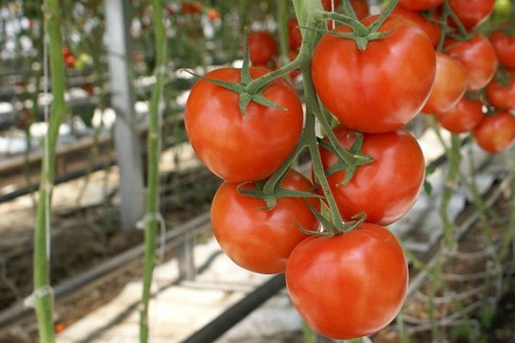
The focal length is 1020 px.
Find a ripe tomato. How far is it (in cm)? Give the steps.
Position in the image: (348, 281)
Opposite edges: (291, 298), (407, 263)
Size in the image = sqrt((407 - 291)^2 + (298 - 263)^2) = 121 px
Real size: about 7.1 cm
Distance from the camera = focal length * real size / size in the image = 1020 * 7.1 / 121 = 59.9 cm
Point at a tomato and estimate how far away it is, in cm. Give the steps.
Position in the image: (375, 75)
Opposite edges: (317, 93), (435, 58)
Size in the image = sqrt((435 - 317)^2 + (93 - 58)^2) = 123 px
Real size: about 7.0 cm
Distance from the camera = focal length * real size / size in the image = 1020 * 7.0 / 123 = 58.0 cm
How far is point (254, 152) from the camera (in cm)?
57.8
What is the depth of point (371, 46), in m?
0.581
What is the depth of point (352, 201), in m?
0.619
